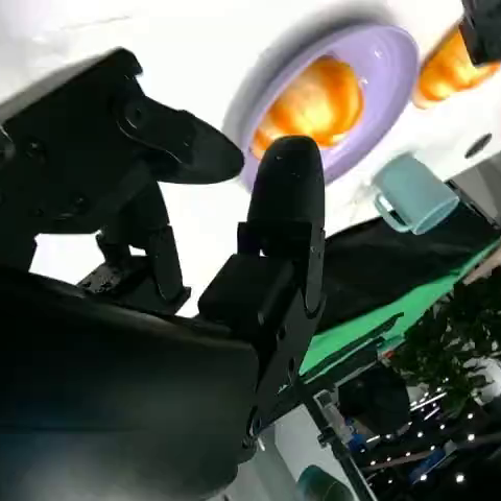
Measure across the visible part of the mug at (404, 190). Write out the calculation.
Real size ≈ 11.0 cm
Edges: (382, 168), (437, 224)
Apparent size = √((437 − 382)² + (224 − 168)²) = 78 px
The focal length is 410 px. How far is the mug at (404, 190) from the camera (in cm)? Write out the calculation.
Distance from the camera = focal length × real size ÷ apparent size = 410 × 11.0 ÷ 78 = 57.8 cm
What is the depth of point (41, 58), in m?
0.225
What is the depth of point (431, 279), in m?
0.853
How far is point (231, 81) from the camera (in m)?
0.307
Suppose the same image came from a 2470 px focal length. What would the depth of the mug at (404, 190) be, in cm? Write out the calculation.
Distance from the camera = focal length × real size ÷ apparent size = 2470 × 11.0 ÷ 78 = 348.3 cm
